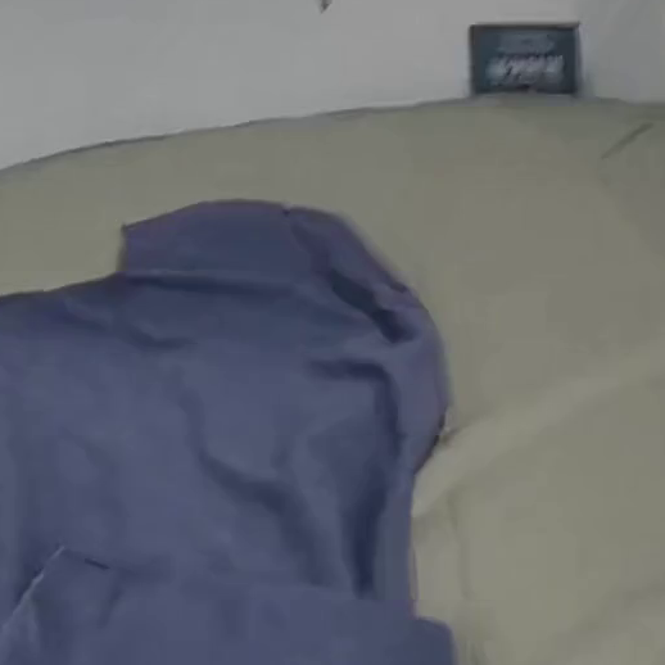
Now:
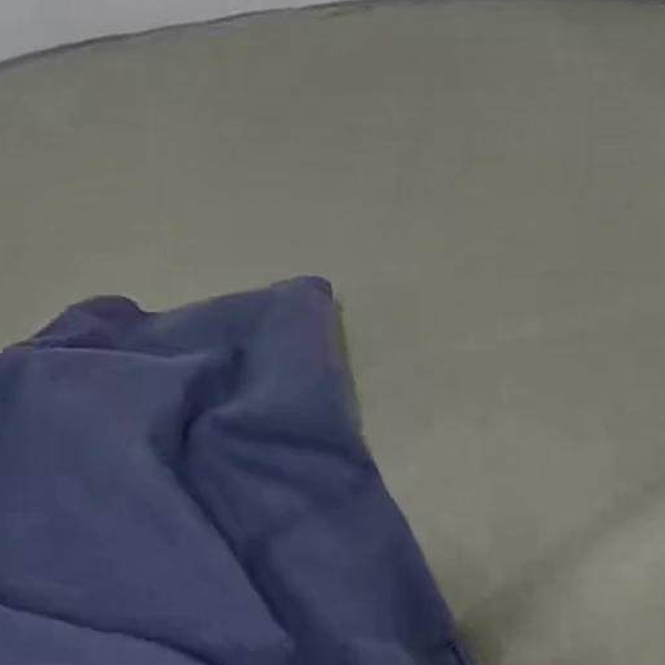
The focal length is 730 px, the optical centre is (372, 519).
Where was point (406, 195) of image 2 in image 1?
[382, 247]
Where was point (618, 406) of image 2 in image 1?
[513, 351]
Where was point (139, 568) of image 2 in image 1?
[218, 424]
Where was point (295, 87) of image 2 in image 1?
[301, 179]
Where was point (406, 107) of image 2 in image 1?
[384, 191]
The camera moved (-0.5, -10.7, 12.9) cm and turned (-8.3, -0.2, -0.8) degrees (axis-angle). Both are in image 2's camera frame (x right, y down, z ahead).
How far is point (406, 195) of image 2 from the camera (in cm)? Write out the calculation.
Same point in image 1: (382, 247)
Lens distortion: too large to triangulate
Depth ~ 35.2 cm
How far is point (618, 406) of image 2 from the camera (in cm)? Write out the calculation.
Same point in image 1: (513, 351)
Lens distortion: too large to triangulate
Depth ~ 24.3 cm
